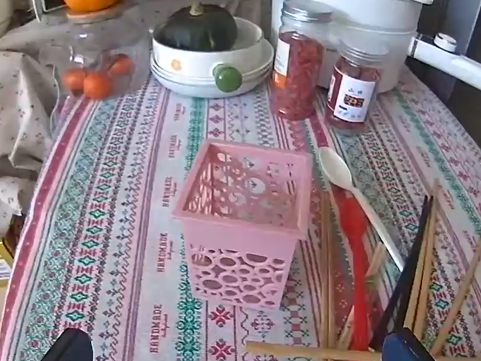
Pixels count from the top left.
A gripper closing on the pink perforated basket located at <255, 248> needs an opening of about 7 centimetres.
Measured along its longest side, the pink perforated basket located at <255, 248> is about 11 centimetres.
Of the pink perforated basket located at <255, 248> and the green squash located at <199, 26>, the camera is closer to the pink perforated basket.
